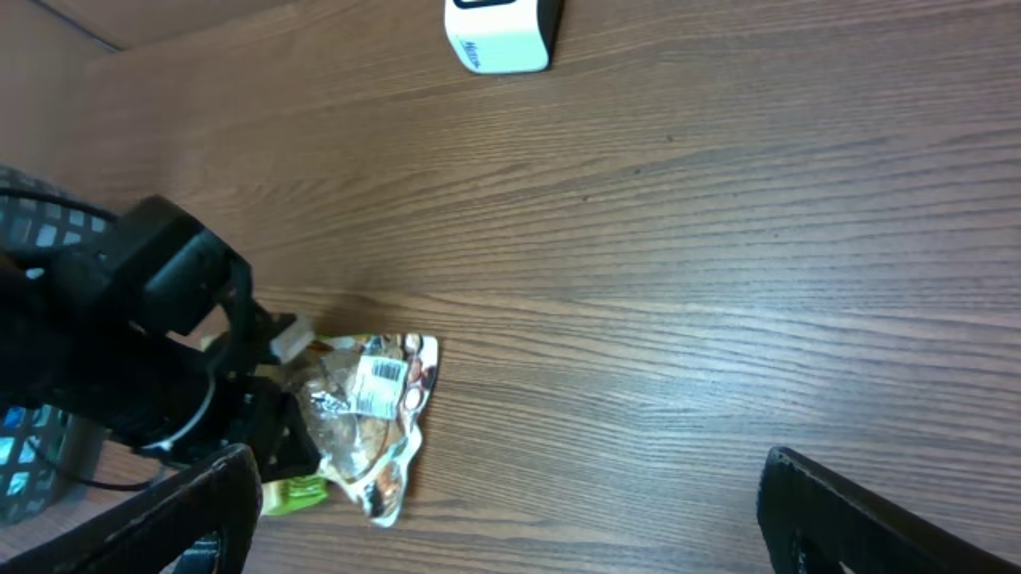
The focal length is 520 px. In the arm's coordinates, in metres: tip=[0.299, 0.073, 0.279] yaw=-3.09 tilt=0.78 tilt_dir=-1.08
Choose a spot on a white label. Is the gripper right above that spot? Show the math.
White label: at (377, 391)
Going straight down, the gripper lands at: (671, 435)
Error right in the image ≈ -0.242 m
Error up in the image ≈ 0.034 m
Image right, in the arm's axes = (cos(yaw), sin(yaw)) = (cos(-3.09), sin(-3.09)) = (-0.999, -0.052)
Image up, in the arm's axes = (-sin(yaw), cos(yaw)) = (0.052, -0.999)
Move = error right · image right + error up · image up = -0.242 · (-0.999, -0.052) + 0.034 · (0.052, -0.999) = (0.244, -0.021) m
Target = tip + move = (0.299, 0.073) + (0.244, -0.021) = (0.543, 0.052) m
Length of the move = √(0.244² + (-0.021)²) = 0.245 m
Lined up (within 0.02 m)? 0.245 ≥ 0.02, so no
